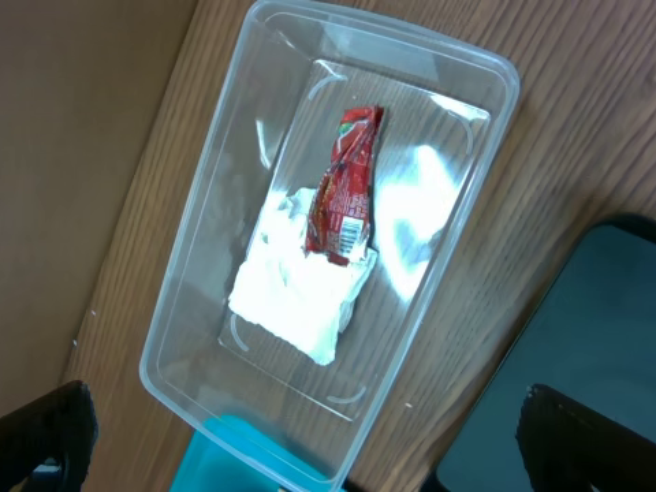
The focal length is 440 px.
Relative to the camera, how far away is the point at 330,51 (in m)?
0.357

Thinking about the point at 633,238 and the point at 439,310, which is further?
the point at 439,310

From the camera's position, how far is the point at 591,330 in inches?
13.17

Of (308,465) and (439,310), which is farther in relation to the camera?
(308,465)

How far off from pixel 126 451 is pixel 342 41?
0.495m

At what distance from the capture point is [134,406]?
49.3cm

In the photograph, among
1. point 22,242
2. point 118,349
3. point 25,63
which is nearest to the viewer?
point 25,63

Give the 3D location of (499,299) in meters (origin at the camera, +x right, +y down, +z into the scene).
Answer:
(0.134, 0.042, 0.355)

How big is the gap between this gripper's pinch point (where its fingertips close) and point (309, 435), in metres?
0.357

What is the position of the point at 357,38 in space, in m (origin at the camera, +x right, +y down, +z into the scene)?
(0.020, -0.145, 0.310)

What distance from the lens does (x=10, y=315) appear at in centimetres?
41.3

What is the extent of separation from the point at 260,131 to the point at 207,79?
106 mm

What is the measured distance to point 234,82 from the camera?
1.009ft

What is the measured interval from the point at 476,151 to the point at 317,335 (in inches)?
8.07

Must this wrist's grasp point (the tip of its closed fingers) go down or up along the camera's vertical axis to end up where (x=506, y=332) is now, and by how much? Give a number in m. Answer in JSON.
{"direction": "down", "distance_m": 0.034}

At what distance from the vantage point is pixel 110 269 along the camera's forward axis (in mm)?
489

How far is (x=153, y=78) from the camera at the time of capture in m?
0.424

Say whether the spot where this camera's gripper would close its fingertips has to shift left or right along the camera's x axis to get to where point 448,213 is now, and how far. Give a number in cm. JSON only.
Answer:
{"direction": "right", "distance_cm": 10.2}

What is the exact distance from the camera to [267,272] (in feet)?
1.352

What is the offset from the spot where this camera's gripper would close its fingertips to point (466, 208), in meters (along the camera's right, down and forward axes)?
(0.111, -0.063, 0.252)

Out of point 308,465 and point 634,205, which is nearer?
point 634,205

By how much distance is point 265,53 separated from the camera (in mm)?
323

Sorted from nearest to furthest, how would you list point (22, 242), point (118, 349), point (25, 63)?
point (25, 63) < point (22, 242) < point (118, 349)

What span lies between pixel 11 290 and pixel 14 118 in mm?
170

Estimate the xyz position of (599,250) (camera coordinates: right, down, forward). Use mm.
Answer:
(195, 3, 328)

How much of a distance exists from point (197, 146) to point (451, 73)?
251mm

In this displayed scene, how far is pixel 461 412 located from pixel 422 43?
0.934 feet
